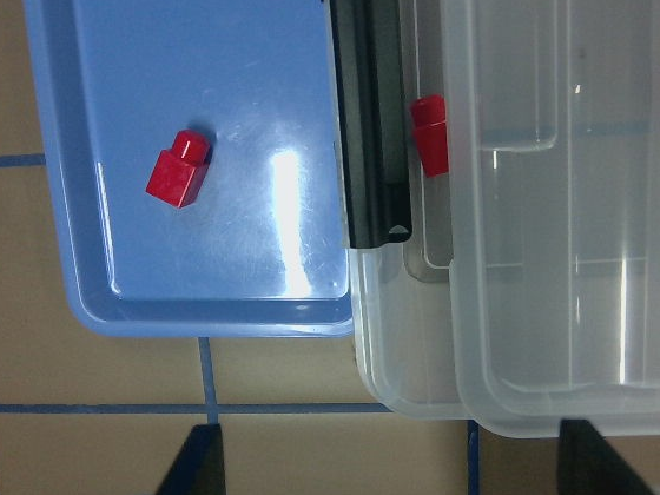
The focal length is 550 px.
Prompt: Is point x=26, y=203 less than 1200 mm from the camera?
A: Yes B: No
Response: A: Yes

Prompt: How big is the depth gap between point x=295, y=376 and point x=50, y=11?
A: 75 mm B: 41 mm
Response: A: 75 mm

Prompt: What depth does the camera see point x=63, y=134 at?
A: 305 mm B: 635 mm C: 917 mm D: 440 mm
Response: D: 440 mm

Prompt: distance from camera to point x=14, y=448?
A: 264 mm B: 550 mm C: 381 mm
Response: B: 550 mm

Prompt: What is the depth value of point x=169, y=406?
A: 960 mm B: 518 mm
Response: B: 518 mm

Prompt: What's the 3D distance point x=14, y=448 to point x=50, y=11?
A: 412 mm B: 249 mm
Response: A: 412 mm

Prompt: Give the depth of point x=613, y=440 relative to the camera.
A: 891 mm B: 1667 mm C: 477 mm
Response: C: 477 mm

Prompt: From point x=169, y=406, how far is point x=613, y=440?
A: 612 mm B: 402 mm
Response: B: 402 mm

